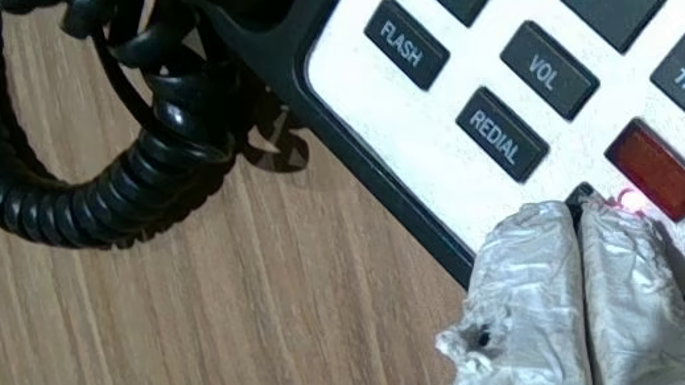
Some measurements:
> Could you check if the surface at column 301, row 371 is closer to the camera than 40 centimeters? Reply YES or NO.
YES
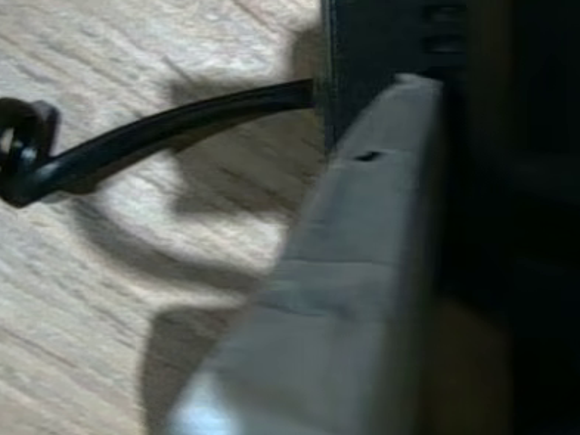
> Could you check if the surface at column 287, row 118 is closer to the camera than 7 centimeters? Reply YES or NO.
NO
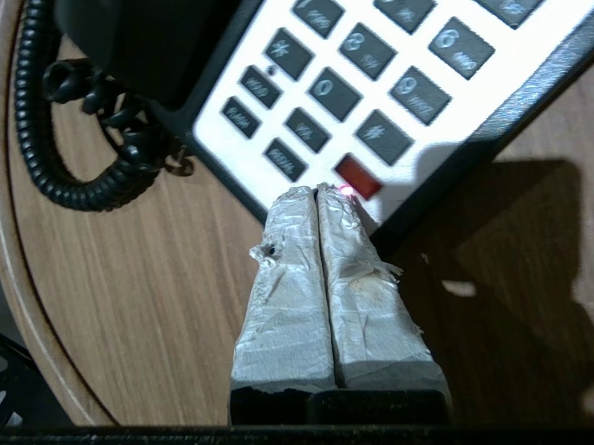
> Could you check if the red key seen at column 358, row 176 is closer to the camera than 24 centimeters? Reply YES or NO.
YES
